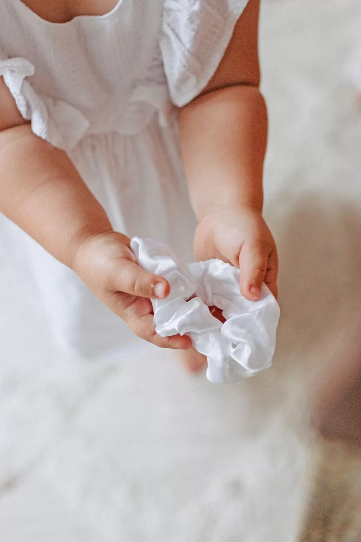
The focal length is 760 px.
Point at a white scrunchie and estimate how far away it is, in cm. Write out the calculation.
Position in the image: (196, 317)
Edges: (132, 238), (269, 365)
Apparent size = √((269 - 132)² + (365 - 238)²) = 187 px
Actual size ≈ 10.5 cm
Distance from the camera = focal length × actual size / apparent size = 760 × 10.5 / 187 = 42.7 cm
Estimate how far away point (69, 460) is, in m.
0.57
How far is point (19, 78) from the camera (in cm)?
45.7
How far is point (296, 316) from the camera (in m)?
0.62
